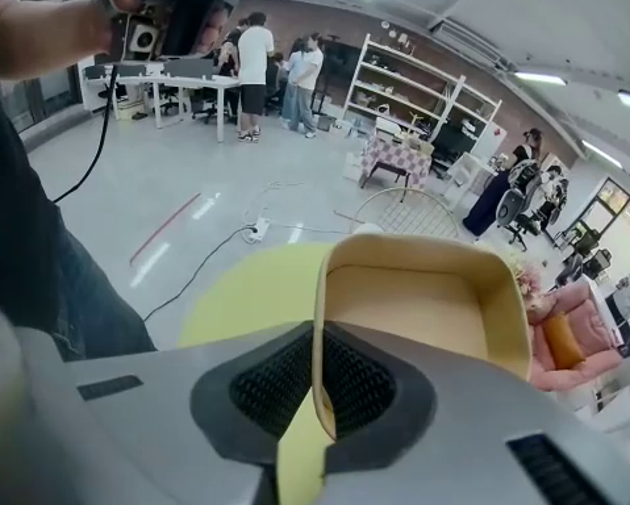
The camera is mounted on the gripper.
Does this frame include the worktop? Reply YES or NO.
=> YES
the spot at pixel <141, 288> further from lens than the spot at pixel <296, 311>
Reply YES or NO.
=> YES
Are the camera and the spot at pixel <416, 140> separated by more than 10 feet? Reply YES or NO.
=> NO
